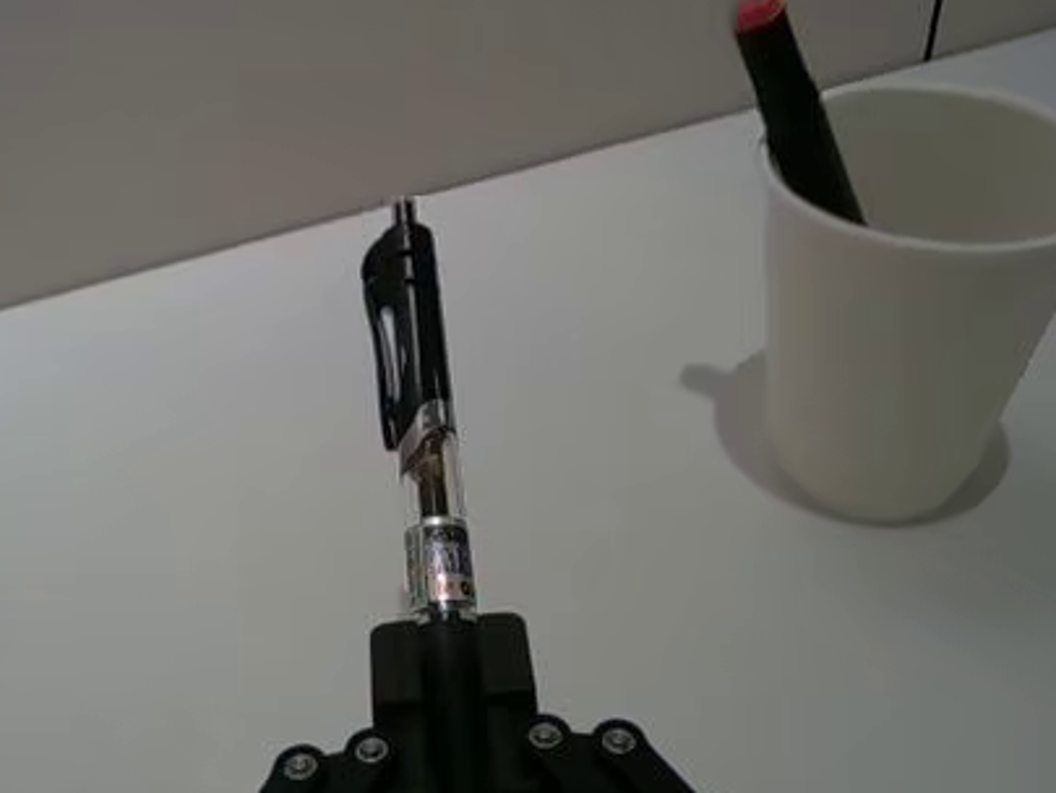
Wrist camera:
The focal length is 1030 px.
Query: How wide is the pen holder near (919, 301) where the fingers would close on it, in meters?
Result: My estimate is 0.075 meters.
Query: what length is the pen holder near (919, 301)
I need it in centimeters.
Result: 12.3 centimeters or so.
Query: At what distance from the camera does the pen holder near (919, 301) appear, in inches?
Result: Depth: 9.7 inches.
